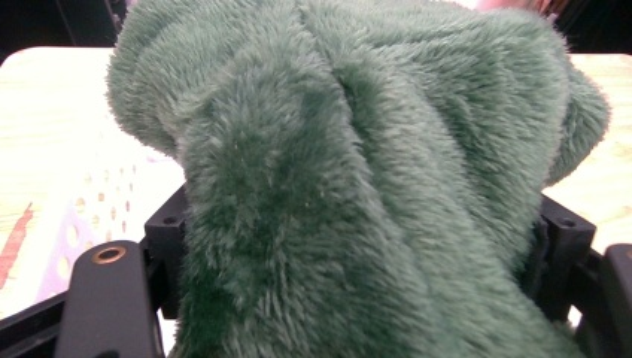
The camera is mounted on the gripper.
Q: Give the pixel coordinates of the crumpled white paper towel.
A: not visible
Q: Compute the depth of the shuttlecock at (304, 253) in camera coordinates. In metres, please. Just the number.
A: not visible
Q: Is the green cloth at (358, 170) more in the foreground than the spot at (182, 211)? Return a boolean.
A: true
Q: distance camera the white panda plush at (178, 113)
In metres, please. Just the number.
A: not in this picture
